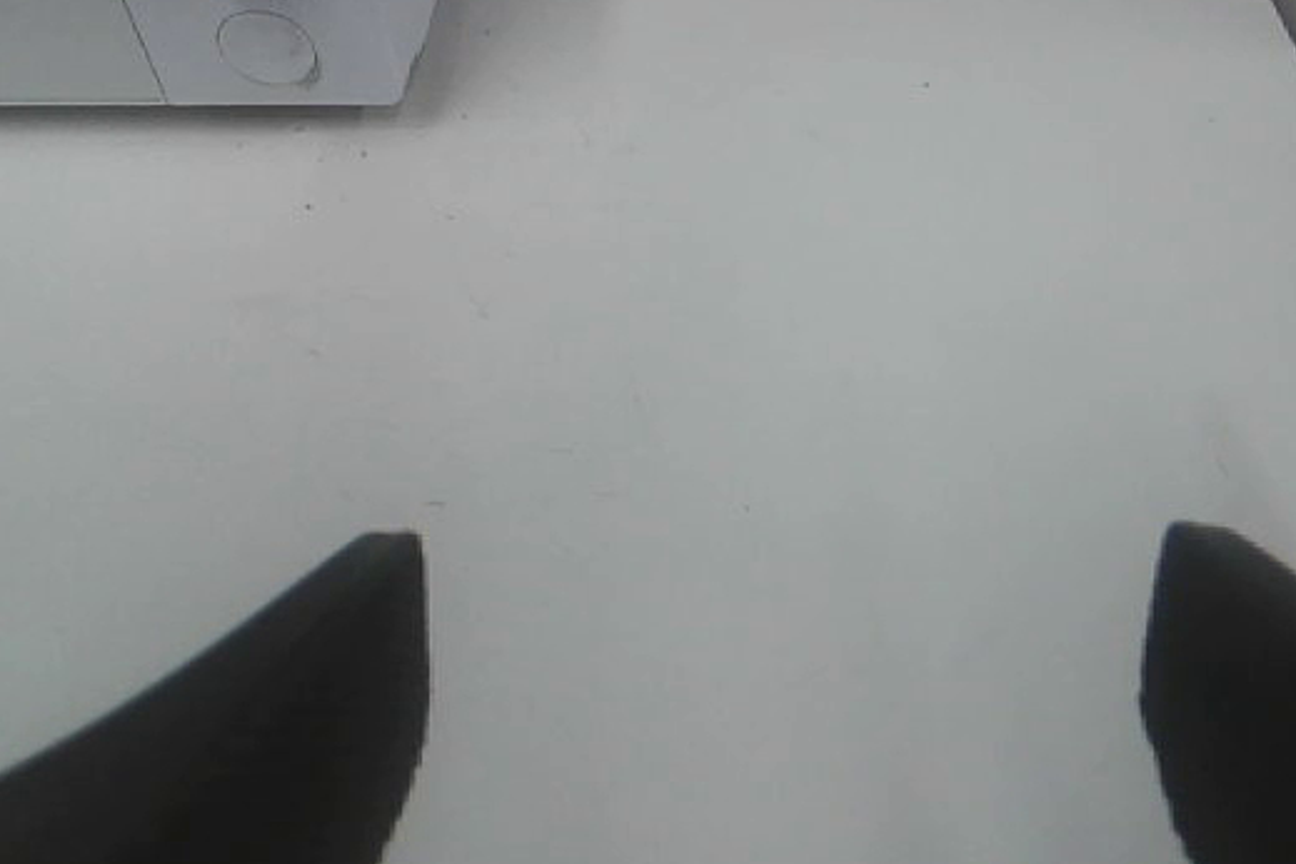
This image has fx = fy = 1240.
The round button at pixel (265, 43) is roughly 3.5 centimeters across.
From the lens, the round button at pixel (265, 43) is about 48.5 centimeters away.
